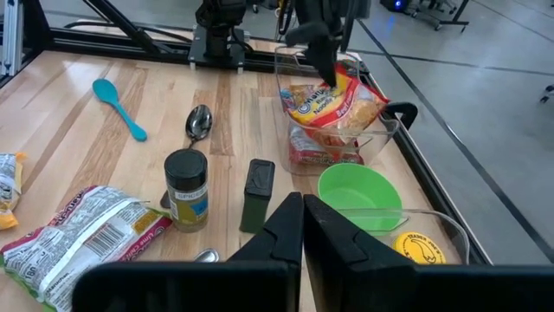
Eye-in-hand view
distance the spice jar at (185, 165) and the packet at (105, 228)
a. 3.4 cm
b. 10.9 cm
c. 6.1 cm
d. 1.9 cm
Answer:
b.
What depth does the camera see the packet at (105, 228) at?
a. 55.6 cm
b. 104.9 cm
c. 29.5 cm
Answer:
c.
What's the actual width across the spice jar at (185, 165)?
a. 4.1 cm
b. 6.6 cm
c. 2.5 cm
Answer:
a.
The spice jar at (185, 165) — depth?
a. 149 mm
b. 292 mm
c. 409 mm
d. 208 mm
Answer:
b.
